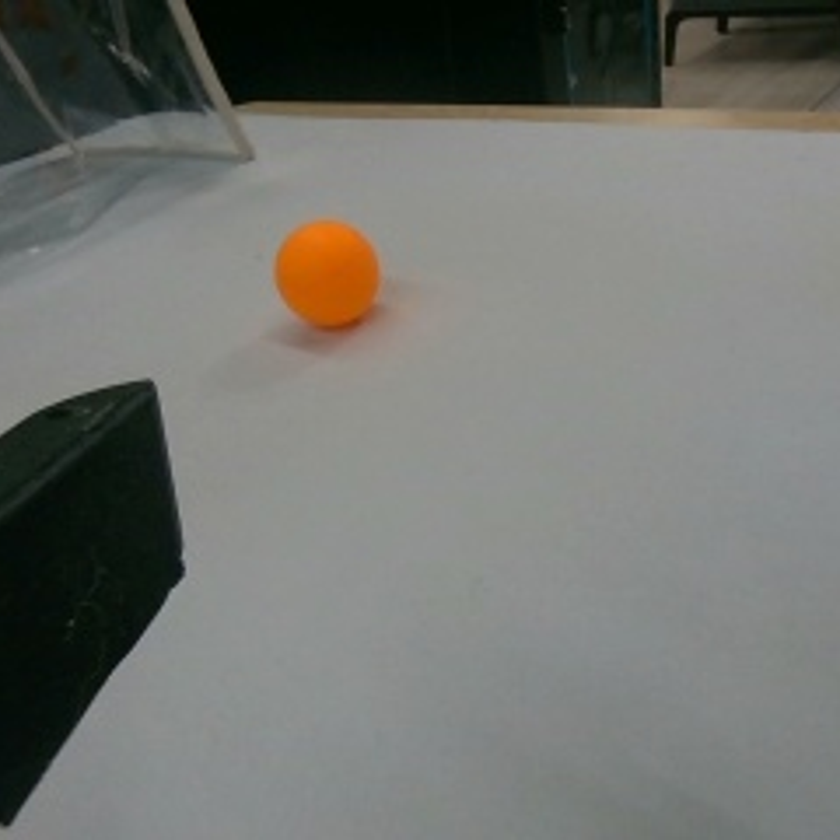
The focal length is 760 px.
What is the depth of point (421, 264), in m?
0.34
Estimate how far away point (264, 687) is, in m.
0.17
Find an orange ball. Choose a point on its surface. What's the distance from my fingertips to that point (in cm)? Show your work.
Where the fingertips would meet: at (555, 464), depth: about 11.2 cm
Orange ball: at (327, 274), depth: about 28.2 cm
Ahead = object depth - fingertip depth = 28.2 - 11.2 = 17.0 cm
Right of the fingertips: about -7.1 cm
Down from the fingertips: about -6.0 cm
Total distance = sqrt(ahead^2 + right^2 + down^2) = sqrt(17.0^2 + (-7.1)^2 + (-6.0)^2) = 19.4 cm
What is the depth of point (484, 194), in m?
0.40
